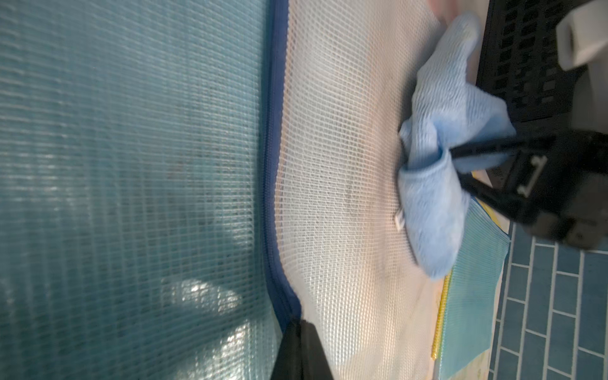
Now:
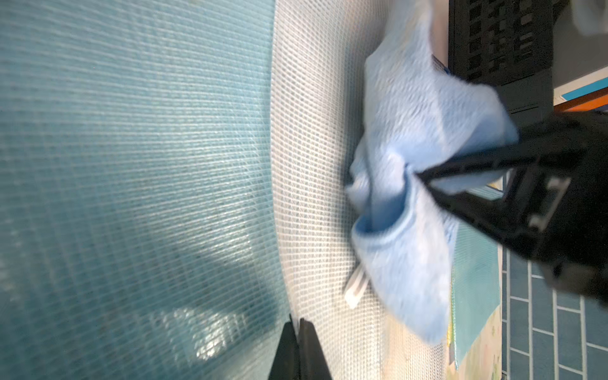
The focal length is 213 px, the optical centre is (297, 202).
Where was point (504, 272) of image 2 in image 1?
[498, 321]
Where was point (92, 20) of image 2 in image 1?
out of view
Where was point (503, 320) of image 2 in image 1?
[490, 370]
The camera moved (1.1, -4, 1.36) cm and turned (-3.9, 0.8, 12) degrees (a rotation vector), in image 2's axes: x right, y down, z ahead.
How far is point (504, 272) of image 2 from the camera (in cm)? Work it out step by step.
In image 1: (498, 321)
Lens distortion: small, but non-square pixels can throw off triangulation
Depth by eye ≈ 60.8 cm
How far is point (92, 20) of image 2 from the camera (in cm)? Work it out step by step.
In image 1: out of view, so can't triangulate
Depth by eye ≈ 6.2 cm
